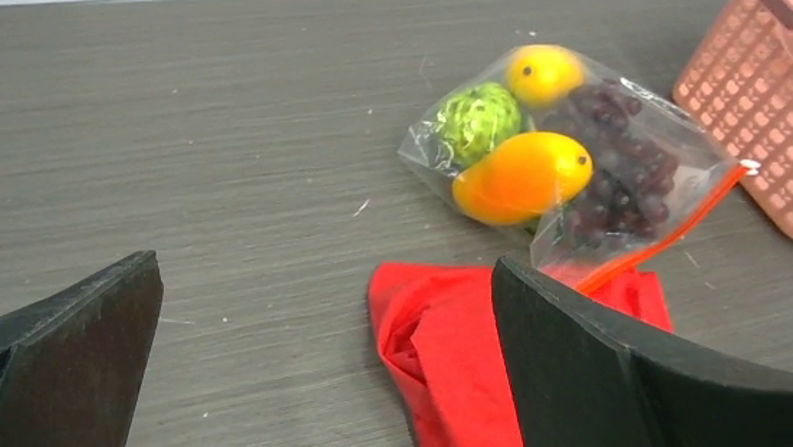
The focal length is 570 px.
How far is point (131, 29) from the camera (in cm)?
62.4
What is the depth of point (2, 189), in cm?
48.8
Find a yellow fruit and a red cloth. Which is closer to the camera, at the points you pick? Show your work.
Yellow fruit: pixel (536, 171), depth ~ 43.1 cm
Red cloth: pixel (434, 325), depth ~ 38.2 cm
Depths: 38.2 < 43.1
Closer: red cloth
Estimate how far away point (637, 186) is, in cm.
45.0
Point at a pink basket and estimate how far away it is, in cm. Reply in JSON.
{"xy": [733, 88], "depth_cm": 55.4}
